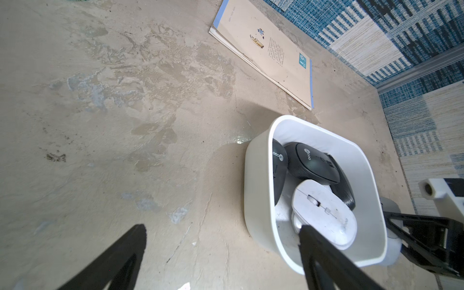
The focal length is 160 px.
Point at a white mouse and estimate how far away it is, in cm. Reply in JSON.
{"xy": [321, 210], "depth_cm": 21.6}
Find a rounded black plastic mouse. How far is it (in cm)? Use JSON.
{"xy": [310, 164], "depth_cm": 23.8}
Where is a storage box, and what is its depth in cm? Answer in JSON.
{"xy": [268, 220], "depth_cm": 15.7}
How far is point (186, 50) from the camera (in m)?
0.242
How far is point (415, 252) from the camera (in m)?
0.266
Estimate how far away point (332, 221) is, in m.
0.210
